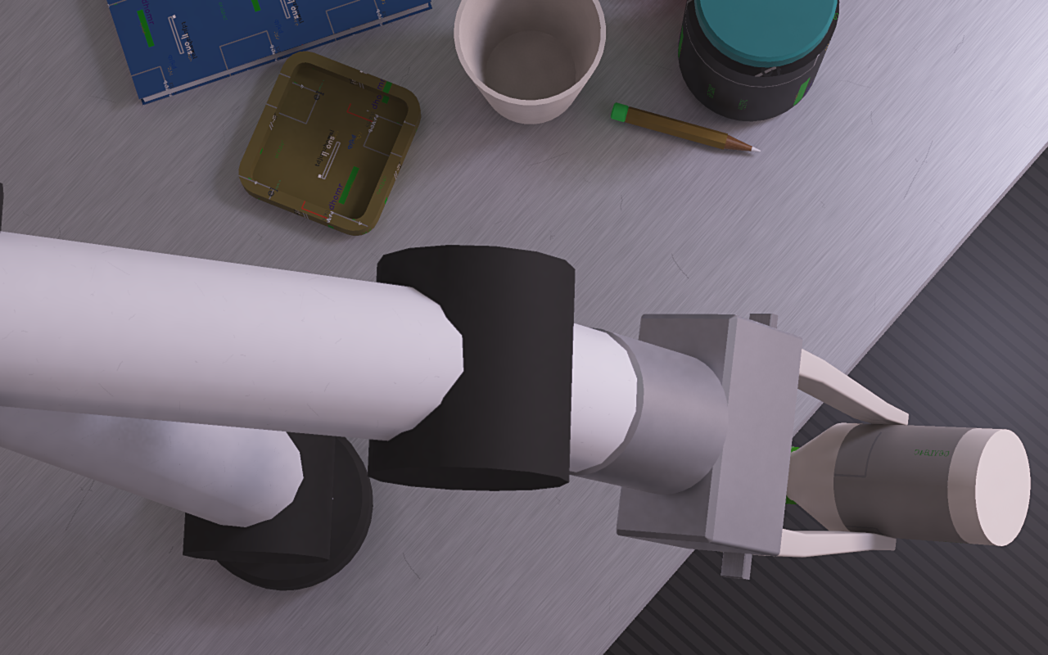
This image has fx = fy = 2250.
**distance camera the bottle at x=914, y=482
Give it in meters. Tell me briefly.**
It's roughly 1.10 meters from the lens.

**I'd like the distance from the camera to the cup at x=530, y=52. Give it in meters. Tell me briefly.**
It's about 1.40 meters away.

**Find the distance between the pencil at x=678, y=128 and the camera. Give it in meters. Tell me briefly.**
About 1.38 meters from the camera.

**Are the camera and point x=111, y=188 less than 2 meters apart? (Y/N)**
Y

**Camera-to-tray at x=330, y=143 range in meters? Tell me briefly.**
The camera is 1.39 meters from the tray at x=330, y=143.

